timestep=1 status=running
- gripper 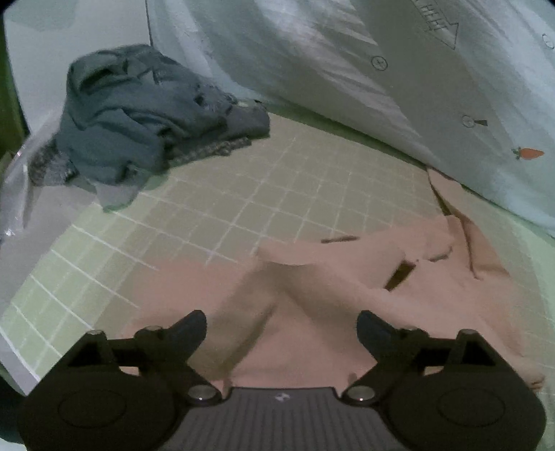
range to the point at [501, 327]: 23 centimetres
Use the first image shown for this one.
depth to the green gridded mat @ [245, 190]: 36 centimetres
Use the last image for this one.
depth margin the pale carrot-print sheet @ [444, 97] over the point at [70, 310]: 14 centimetres
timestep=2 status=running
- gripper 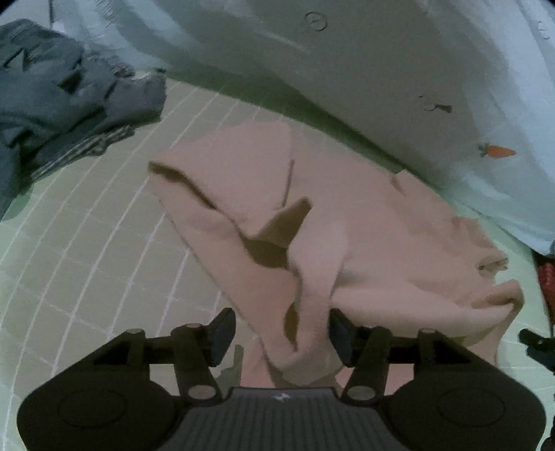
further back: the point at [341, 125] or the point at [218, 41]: the point at [341, 125]
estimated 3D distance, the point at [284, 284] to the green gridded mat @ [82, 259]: 19 centimetres
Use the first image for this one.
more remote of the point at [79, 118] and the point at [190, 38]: the point at [190, 38]
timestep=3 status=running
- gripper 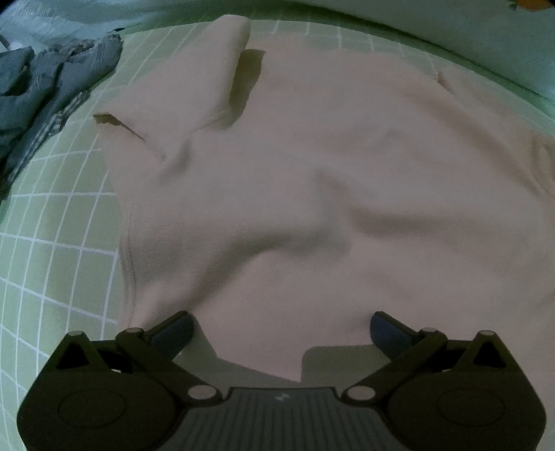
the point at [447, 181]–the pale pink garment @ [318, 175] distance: 10 centimetres
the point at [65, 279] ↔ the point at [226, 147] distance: 16 centimetres
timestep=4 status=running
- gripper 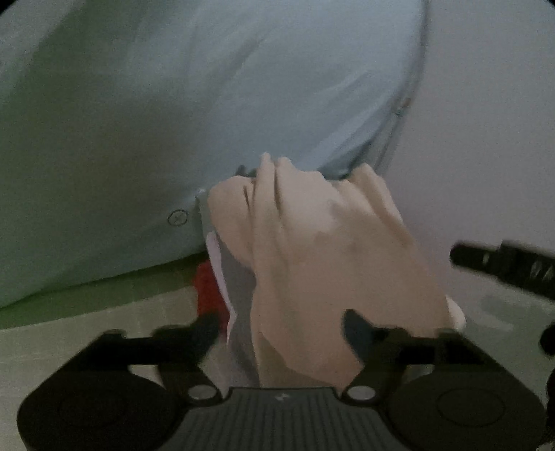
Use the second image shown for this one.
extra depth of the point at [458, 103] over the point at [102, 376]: 22 centimetres
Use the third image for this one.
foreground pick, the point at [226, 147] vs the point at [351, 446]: the point at [351, 446]
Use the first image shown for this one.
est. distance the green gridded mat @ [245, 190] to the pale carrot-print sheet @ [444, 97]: 37 centimetres
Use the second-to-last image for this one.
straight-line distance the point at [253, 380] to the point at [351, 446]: 10 centimetres
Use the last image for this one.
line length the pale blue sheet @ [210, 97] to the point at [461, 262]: 25 centimetres
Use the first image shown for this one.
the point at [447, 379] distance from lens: 5 centimetres
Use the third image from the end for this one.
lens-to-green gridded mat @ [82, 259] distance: 19 centimetres
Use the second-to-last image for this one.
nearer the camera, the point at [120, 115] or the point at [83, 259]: the point at [83, 259]
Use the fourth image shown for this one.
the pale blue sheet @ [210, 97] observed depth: 24 centimetres
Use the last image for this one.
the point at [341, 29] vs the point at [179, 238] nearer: the point at [341, 29]
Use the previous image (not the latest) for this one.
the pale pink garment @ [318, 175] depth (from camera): 17 centimetres
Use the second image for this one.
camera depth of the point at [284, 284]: 24 centimetres
